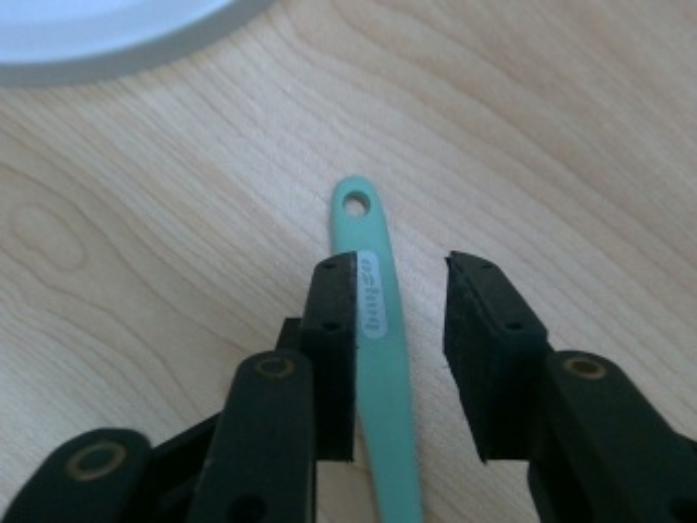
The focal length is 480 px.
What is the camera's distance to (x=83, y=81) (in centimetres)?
14.0

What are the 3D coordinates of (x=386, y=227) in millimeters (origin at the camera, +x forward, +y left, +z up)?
(141, -11, 10)

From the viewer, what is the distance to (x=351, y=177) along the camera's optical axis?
0.461ft

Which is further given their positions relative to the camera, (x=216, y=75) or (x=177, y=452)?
(x=216, y=75)

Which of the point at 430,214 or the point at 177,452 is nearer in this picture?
the point at 177,452

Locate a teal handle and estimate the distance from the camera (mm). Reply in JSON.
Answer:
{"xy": [388, 402], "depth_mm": 134}

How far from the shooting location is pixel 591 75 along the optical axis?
0.501 feet

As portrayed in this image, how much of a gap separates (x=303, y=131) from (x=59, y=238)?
0.250 ft

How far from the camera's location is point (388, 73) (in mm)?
148

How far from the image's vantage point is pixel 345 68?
0.147 m

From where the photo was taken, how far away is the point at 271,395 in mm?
64

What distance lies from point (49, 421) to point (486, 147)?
0.490 ft

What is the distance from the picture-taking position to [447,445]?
138 mm

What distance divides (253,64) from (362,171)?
0.153 ft

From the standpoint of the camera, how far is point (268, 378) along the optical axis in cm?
6.8

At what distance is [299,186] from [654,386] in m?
0.126

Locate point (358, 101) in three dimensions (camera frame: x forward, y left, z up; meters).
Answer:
(0.146, -0.003, 0.050)
